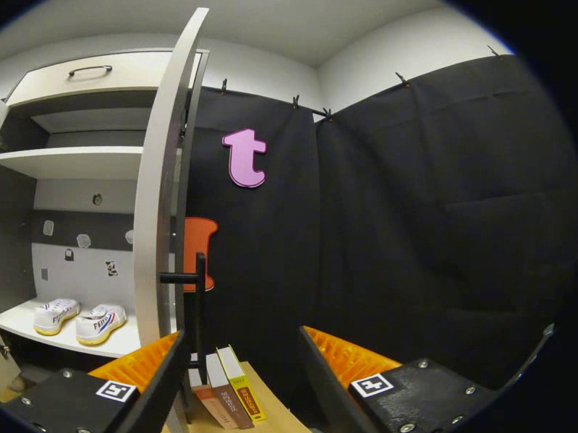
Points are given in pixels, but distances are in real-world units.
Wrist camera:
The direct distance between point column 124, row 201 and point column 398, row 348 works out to 1.01 m.
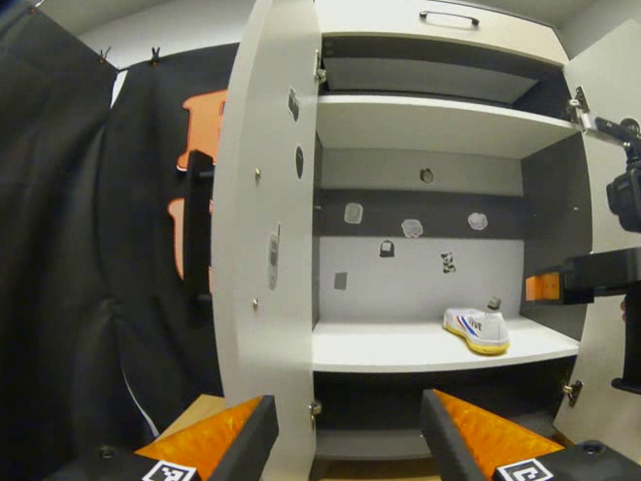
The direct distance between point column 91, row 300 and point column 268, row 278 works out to 0.82 m.
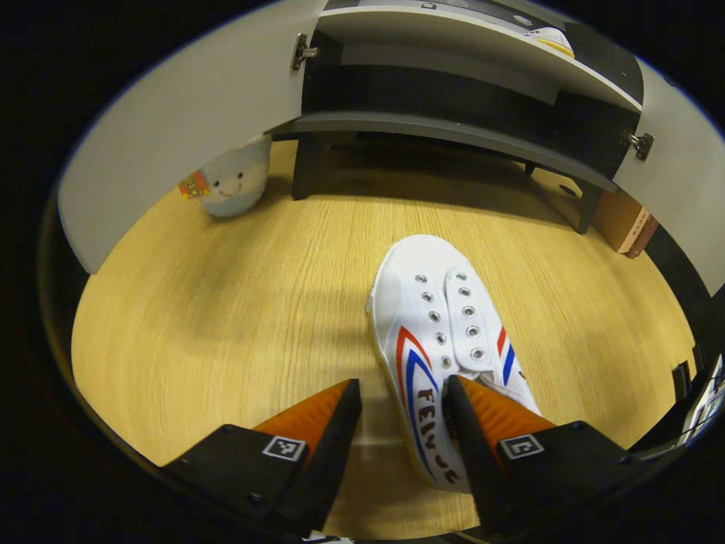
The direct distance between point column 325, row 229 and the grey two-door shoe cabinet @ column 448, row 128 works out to 0.19 m.
